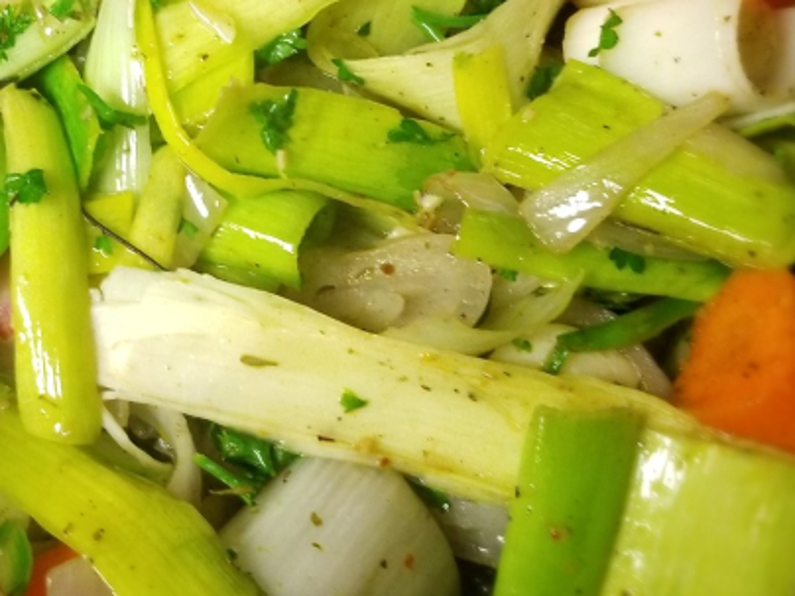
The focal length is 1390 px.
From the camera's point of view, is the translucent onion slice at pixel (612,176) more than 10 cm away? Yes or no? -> Yes.
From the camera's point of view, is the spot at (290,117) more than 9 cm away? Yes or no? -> Yes.
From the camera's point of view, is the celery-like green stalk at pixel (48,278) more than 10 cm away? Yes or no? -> Yes.
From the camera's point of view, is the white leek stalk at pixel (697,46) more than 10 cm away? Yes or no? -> Yes.
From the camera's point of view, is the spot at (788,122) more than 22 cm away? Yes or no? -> No.
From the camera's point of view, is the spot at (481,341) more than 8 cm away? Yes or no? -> Yes.
